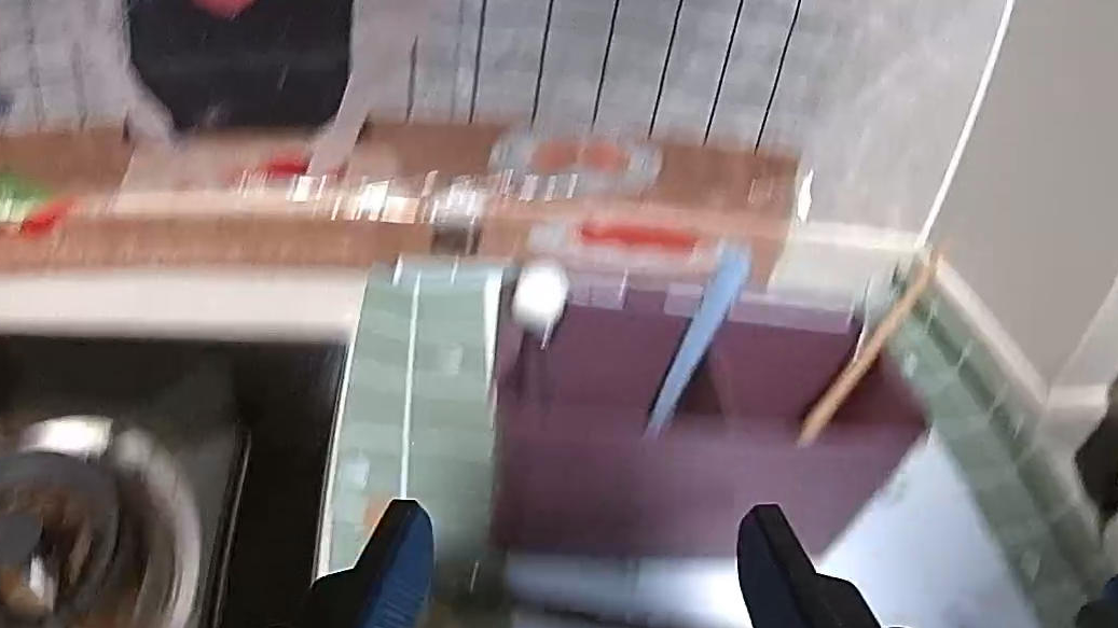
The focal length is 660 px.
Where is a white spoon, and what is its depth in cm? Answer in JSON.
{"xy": [540, 293], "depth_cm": 27.5}
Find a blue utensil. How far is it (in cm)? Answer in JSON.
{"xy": [698, 346], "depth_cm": 29.9}
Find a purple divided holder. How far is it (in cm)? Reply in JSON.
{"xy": [687, 442], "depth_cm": 24.7}
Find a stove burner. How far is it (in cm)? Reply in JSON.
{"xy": [39, 561], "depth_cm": 20.7}
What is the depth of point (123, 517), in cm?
23.9
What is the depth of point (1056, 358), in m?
0.380
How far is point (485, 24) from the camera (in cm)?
37.4
